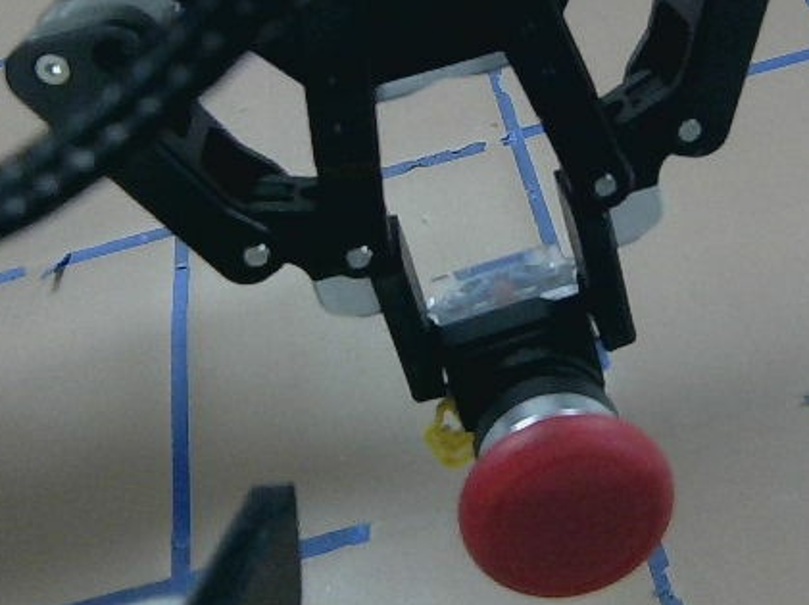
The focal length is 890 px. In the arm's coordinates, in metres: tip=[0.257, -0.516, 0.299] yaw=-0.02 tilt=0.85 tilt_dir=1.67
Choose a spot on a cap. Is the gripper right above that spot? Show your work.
Cap: pixel (563, 498)
Where the gripper would land: (563, 502)
Gap right in the picture ≈ 0.001 m
Gap up in the picture ≈ -0.001 m
Picture right, in the arm's axes = (cos(yaw), sin(yaw)) = (cos(-0.02), sin(-0.02)) = (1.000, -0.020)
Picture up, in the arm's axes = (-sin(yaw), cos(yaw)) = (0.020, 1.000)
Move = gap right × picture right + gap up × picture up = 0.001 × (1.000, -0.020) + (-0.001) × (0.020, 1.000) = (0.001, -0.001) m
New position = tip + move = (0.257, -0.516) + (0.001, -0.001) = (0.258, -0.517) m
Length of the move = √(0.001² + (-0.001)²) = 0.001 m
Lined up (within 0.02 m)? 0.001 < 0.02, so yes
